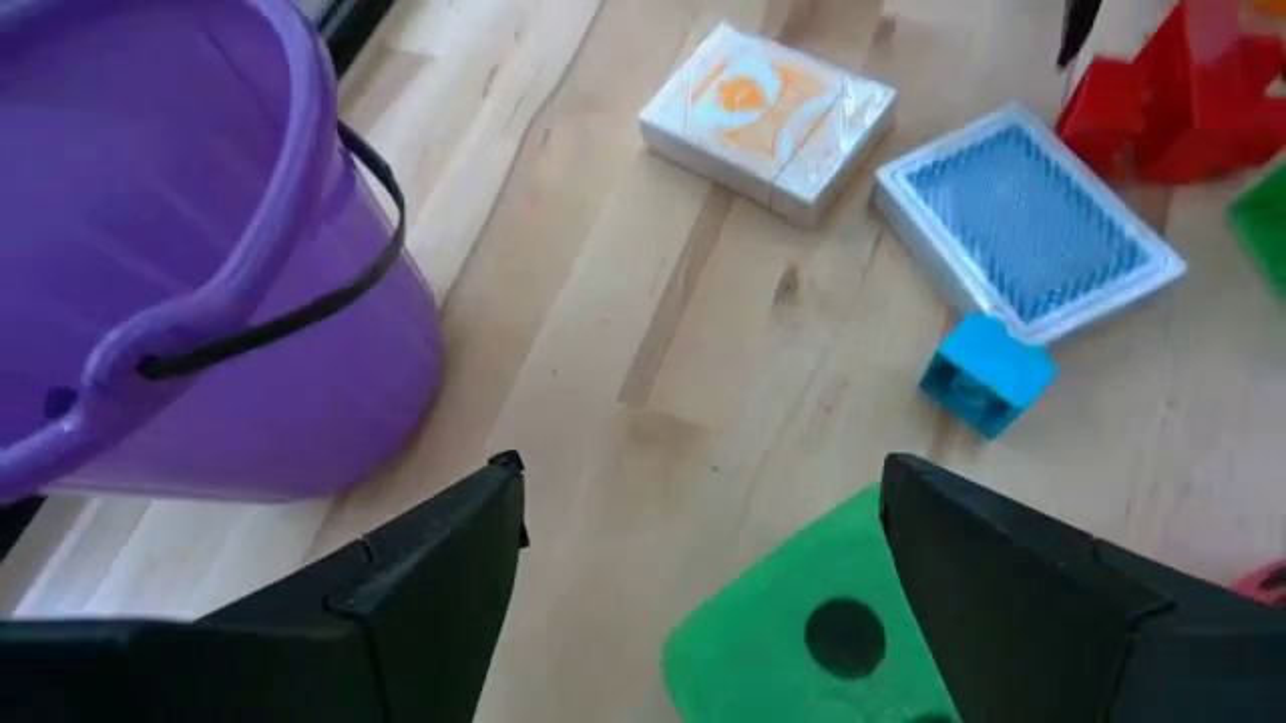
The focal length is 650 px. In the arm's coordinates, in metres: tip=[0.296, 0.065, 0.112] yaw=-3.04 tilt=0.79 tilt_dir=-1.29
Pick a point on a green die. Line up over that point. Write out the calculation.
Green die: at (816, 623)
Spot straight below the gripper: (745, 571)
Gap right in the image ~ 0.018 m
Gap up in the image ~ -0.021 m
Image right, in the arm's axes = (cos(yaw), sin(yaw)) = (cos(-3.04), sin(-3.04)) = (-0.995, -0.101)
Image up, in the arm's axes = (-sin(yaw), cos(yaw)) = (0.101, -0.995)
Move = gap right * image right + gap up * image up = 0.018 * (-0.995, -0.101) + (-0.021) * (0.101, -0.995) = (-0.020, 0.019) m
Goal = tip + move = (0.296, 0.065) + (-0.020, 0.019) = (0.276, 0.084) m
Length of the move = sqrt((-0.020)**2 + 0.019**2) = 0.028 m
Lined up to begin with (within 0.02 m)? 0.028 >= 0.02, so no
